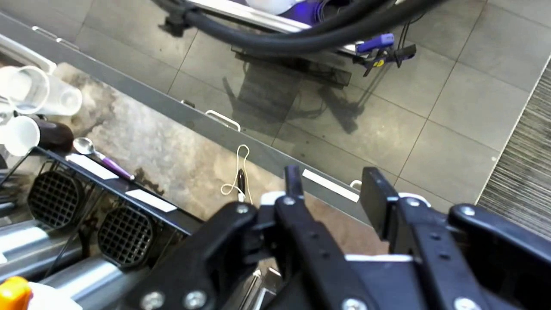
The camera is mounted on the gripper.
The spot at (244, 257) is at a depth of 0.12 m.
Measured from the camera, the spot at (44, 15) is 1.62 m away.
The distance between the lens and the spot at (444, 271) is 0.08 m.
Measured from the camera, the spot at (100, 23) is 1.59 m away.
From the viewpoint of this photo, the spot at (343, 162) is 1.47 m away.
